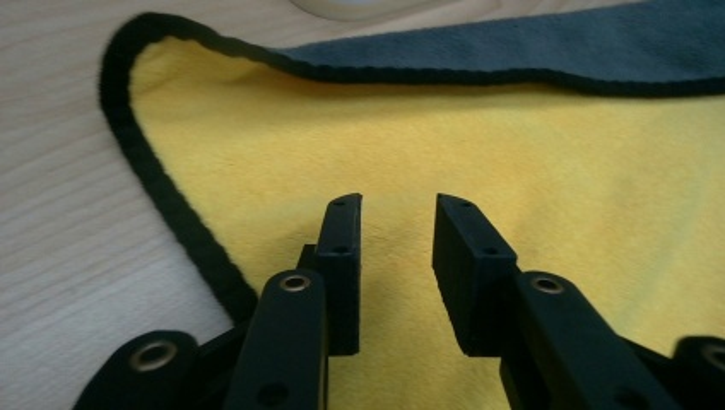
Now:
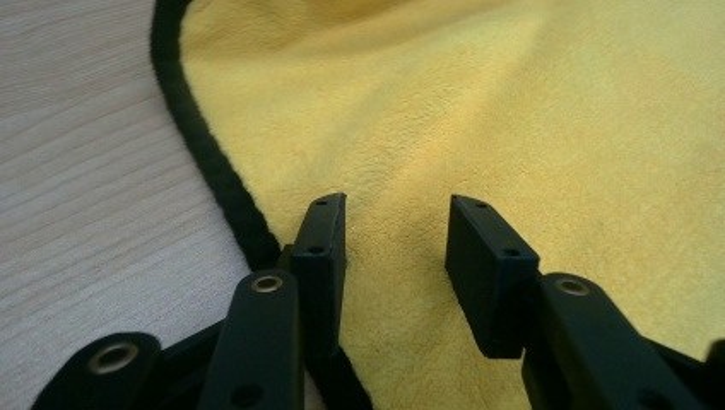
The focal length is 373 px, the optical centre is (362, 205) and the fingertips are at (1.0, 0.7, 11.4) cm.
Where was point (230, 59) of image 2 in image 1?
[180, 98]
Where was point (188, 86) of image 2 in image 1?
[140, 129]
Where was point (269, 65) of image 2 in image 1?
[220, 100]
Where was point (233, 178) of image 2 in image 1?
[191, 216]
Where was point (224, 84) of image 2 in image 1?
[176, 123]
